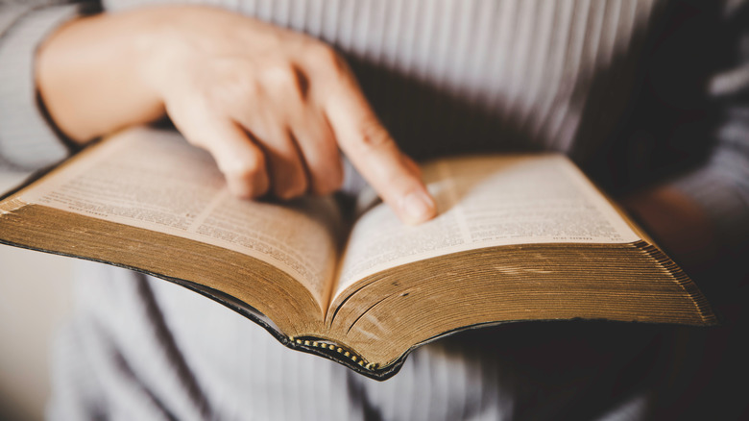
- Depth estimate for the book spine, please.
- 21.3 centimeters
